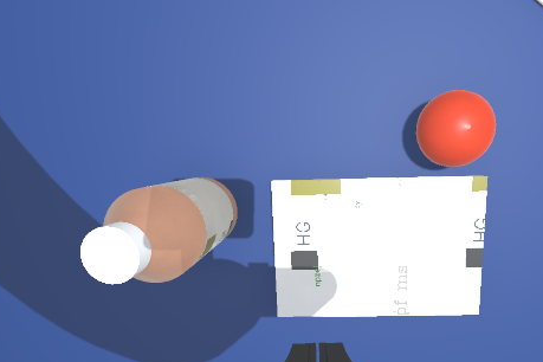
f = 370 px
Relative to the gripper's fingertips, the bottle is positioned 8.8 centimetres to the left, 2.6 centimetres up and 8.8 centimetres forward.
The approach-axis offset between the TCP and the ball is 14.9 centimetres.
The book is located 20.6 centimetres from the end effector's fingertips.
Distance from the claw tips to the surface at (18, 355) is estimated at 38.6 centimetres.
To bring the jaws onto the ball vertically in the wrist view, the gripper should travel 8.7 centimetres up.
Lining my fingers up with the ball takes a sideways move of 9.7 centimetres to the right.
